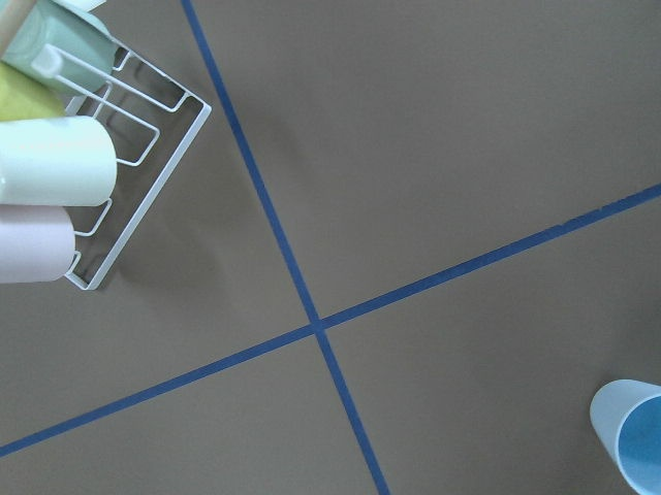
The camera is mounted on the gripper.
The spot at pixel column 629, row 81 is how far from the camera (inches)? 16
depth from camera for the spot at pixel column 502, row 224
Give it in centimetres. 42
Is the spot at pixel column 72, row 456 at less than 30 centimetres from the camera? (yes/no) No
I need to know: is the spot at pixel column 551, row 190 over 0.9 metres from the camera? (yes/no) No
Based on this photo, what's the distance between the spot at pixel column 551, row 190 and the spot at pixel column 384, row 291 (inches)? 7
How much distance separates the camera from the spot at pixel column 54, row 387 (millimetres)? 500
